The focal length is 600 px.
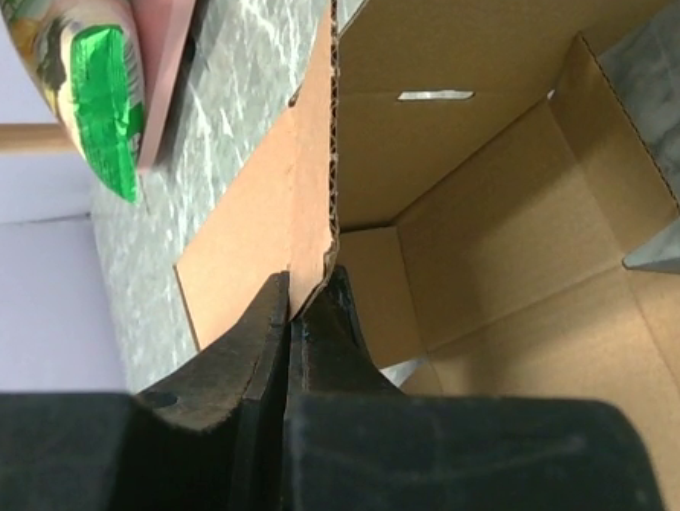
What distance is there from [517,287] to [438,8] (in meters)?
0.115

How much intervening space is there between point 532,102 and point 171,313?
46.9 centimetres

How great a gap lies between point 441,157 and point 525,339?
0.073 meters

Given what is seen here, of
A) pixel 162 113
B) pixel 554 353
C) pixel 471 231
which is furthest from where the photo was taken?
pixel 162 113

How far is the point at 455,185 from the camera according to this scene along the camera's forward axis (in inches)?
9.45

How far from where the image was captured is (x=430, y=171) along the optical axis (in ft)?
0.761

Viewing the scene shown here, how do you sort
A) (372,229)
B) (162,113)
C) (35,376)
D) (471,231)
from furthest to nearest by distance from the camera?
(35,376) > (162,113) > (372,229) > (471,231)

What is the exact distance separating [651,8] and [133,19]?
447 millimetres

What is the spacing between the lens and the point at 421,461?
0.105 feet

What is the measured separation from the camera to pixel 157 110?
0.493 meters

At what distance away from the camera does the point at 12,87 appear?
0.693 meters

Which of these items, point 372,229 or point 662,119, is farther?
point 372,229

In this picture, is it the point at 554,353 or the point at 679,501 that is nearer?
the point at 679,501

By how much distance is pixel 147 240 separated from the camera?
64.1cm

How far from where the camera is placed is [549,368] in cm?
21.4

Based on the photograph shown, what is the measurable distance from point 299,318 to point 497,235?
0.133 meters

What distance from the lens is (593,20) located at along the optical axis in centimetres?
16.2

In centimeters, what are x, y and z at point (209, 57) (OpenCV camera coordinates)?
(-10.0, -15.1, 44.5)

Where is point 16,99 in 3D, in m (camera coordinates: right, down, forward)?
(-0.401, -0.192, 0.711)

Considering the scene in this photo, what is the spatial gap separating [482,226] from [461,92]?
67mm

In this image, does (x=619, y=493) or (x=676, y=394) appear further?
(x=676, y=394)

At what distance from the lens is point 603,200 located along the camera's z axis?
0.617ft

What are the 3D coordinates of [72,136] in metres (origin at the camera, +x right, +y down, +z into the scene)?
(-0.225, -0.100, 0.488)
